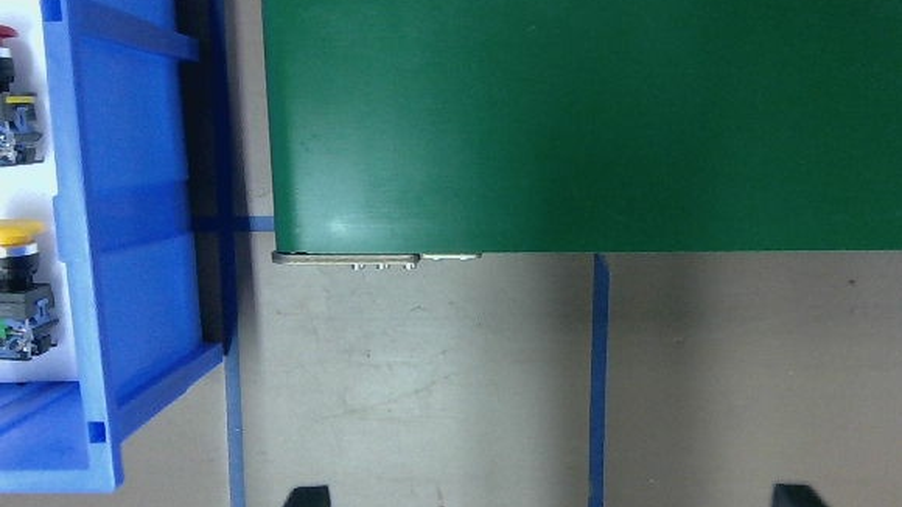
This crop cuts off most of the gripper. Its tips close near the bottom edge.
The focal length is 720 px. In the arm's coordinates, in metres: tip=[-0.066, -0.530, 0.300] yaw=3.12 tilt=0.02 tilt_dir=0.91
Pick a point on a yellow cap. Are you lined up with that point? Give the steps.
Yellow cap: at (16, 230)
Where the gripper would land: (527, 270)
Offset right in the image ≈ -0.307 m
Offset up in the image ≈ 0.033 m
Image right, in the arm's axes = (cos(yaw), sin(yaw)) = (cos(3.12), sin(3.12)) = (-1.000, 0.022)
Image up, in the arm's axes = (-sin(yaw), cos(yaw)) = (-0.022, -1.000)
Move = offset right * image right + offset up * image up = -0.307 * (-1.000, 0.022) + 0.033 * (-0.022, -1.000) = (0.306, -0.040) m
Target = tip + move = (-0.066, -0.530) + (0.306, -0.040) = (0.240, -0.570) m
Distance to move = sqrt(0.306^2 + (-0.040)^2) = 0.309 m
Lined up (within 0.02 m)? 0.309 >= 0.02, so no
